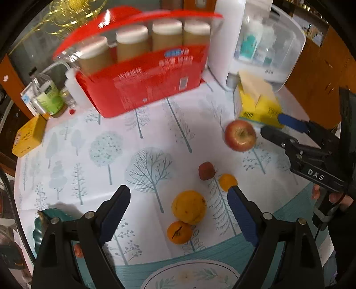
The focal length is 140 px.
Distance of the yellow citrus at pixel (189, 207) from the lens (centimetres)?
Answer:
Roughly 18.2 centimetres.
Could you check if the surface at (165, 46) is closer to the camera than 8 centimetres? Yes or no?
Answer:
no
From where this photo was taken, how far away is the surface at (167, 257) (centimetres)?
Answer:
About 18.4 centimetres.
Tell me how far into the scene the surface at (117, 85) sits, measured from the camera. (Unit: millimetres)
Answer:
Estimated at 217 millimetres.
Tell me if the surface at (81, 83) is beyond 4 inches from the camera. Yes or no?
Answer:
yes
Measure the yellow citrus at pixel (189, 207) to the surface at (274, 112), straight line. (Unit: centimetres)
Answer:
My estimate is 28.0 centimetres.
